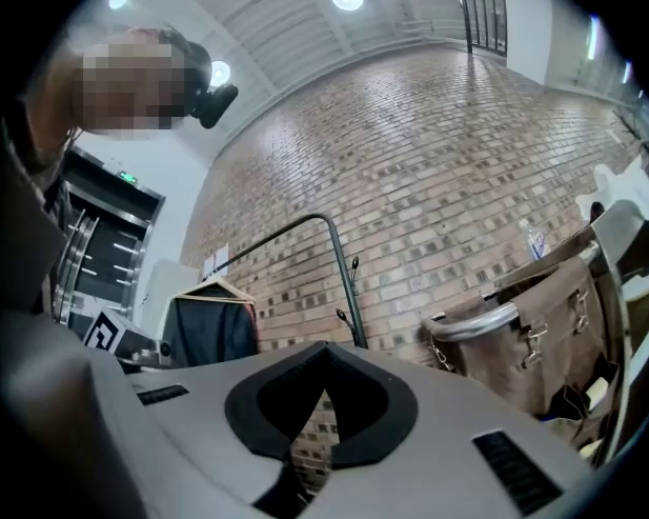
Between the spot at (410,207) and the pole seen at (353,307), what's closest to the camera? The pole seen at (353,307).
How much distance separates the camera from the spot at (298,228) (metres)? It's about 0.949 metres away.
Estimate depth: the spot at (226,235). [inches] Estimated at 53.8 inches.
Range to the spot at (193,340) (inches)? Around 23.6 inches.
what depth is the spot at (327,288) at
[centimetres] It's 74.1 centimetres away.
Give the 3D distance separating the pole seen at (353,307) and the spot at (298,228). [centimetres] Best guess: 65.8 centimetres.
